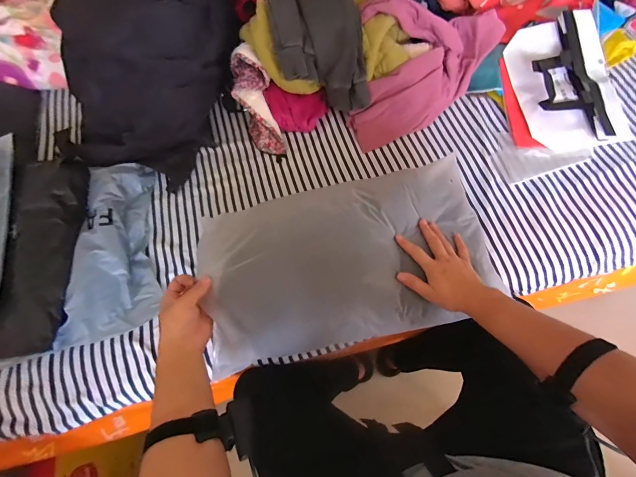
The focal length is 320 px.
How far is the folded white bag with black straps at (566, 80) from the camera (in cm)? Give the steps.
Edges: (538, 24), (580, 150)
Physical span ≈ 32.3 cm
Span in pixels = sqrt((580 - 538)^2 + (150 - 24)^2) = 133 px
Depth = focal length * physical span / span in pixels = 320 * 32.3 / 133 = 77.7 cm
